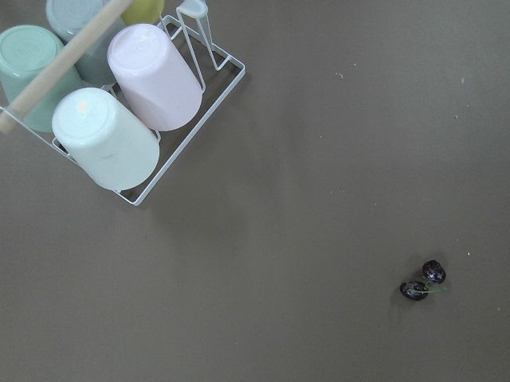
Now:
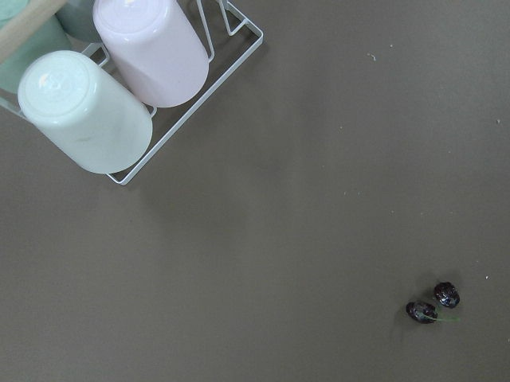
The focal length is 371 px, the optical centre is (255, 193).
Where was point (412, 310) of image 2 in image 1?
[405, 289]
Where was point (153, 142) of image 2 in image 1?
[160, 164]
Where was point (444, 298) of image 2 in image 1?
[431, 274]
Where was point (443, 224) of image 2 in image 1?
[422, 210]
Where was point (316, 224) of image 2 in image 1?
[309, 222]
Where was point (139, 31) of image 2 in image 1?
[144, 67]
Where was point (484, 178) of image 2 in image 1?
[451, 167]
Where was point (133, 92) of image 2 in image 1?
[141, 120]
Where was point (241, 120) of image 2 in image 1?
[234, 139]
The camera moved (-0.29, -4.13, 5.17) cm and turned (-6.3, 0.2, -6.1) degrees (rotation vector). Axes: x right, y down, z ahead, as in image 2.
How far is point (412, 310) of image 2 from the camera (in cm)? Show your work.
Same point in image 1: (405, 289)
Lens distortion: small
Without the rotation = (405, 289) rotated by (6.3, -0.2, 6.1) degrees = (391, 261)
Disparity in y = 261 − 310 = -49 px
Pixels from centre = 261 − 193 = 68 px
Depth = (focal length × move down − pixels from centre × move ahead) / disparity = (371 × (-4.13) − 68 × 5.17) / (-49) = (-1532.23 − 351.56) / (-49) = -1883.79 / (-49) = 38.4 cm
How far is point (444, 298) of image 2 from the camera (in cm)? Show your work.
Same point in image 1: (431, 274)
Lens distortion: small
Without the rotation = (431, 274) rotated by (6.3, -0.2, 6.1) degrees = (419, 250)
Disparity in y = 250 − 298 = -48 px
Pixels from centre = 250 − 193 = 57 px
Depth = (focal length × move down − pixels from centre × move ahead) / disparity = (371 × (-4.13) − 57 × 5.17) / (-48) = (-1532.23 − 294.69) / (-48) = -1826.92 / (-48) = 38.1 cm
